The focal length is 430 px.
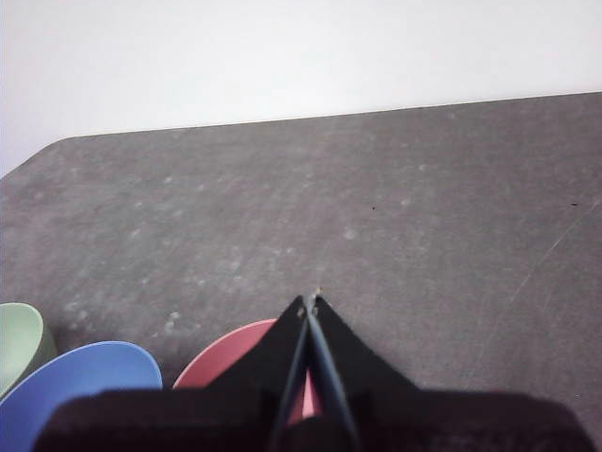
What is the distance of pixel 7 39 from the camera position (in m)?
0.857

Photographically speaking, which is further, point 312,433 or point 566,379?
point 566,379

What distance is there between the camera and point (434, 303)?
0.411m

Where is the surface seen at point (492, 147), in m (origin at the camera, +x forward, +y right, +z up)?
(0.594, 0.268, 0.110)

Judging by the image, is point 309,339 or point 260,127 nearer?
point 309,339

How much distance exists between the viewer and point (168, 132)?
2.912 feet

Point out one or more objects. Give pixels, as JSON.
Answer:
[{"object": "red bowl", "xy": [235, 357]}]

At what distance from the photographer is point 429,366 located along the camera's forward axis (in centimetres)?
36.3

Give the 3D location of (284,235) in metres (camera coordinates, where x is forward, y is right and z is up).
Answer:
(0.544, -0.021, -0.012)

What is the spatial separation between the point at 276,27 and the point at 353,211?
0.370 meters

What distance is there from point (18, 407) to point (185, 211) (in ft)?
1.130

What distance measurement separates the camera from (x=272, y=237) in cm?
54.7

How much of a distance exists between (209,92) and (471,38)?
18.54 inches

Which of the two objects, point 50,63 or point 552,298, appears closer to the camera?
point 552,298

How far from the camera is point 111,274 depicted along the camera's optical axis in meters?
0.558

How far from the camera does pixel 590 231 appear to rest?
0.437 meters

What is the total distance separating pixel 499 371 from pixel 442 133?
0.408 meters

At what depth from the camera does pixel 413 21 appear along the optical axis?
656mm
